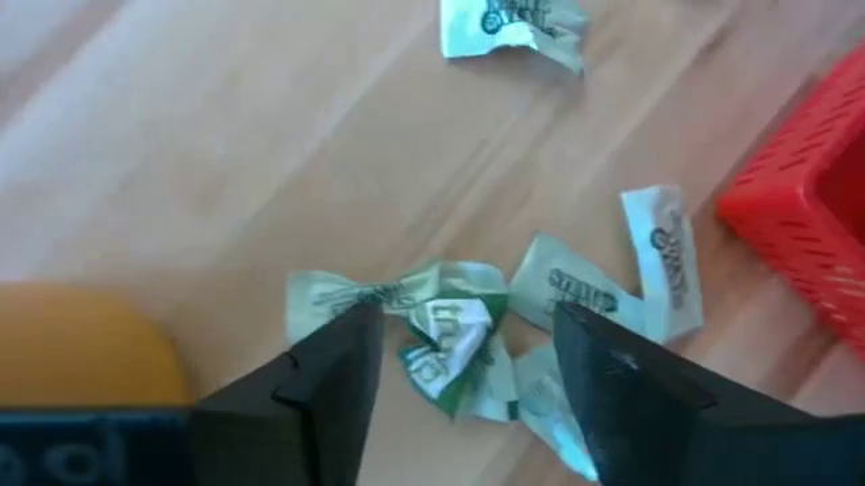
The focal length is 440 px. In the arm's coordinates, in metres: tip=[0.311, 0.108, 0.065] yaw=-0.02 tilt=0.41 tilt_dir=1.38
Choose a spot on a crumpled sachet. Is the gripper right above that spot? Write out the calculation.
Crumpled sachet: pixel (453, 339)
Going straight down, the gripper lands at: (455, 307)
Gap right in the picture ≈ -0.001 m
Gap up in the picture ≈ -0.011 m
Picture right, in the arm's axes = (cos(yaw), sin(yaw)) = (cos(-0.02), sin(-0.02)) = (1.000, -0.020)
Picture up, in the arm's axes = (-sin(yaw), cos(yaw)) = (0.020, 1.000)
Move = gap right · picture right + gap up · picture up = -0.001 · (1.000, -0.020) + (-0.011) · (0.020, 1.000) = (-0.001, -0.011) m
Target = tip + move = (0.311, 0.108) + (-0.001, -0.011) = (0.310, 0.097) m
Distance to move = √((-0.001)² + (-0.011)²) = 0.011 m
Lined up (within 0.02 m)? 0.011 < 0.02, so yes
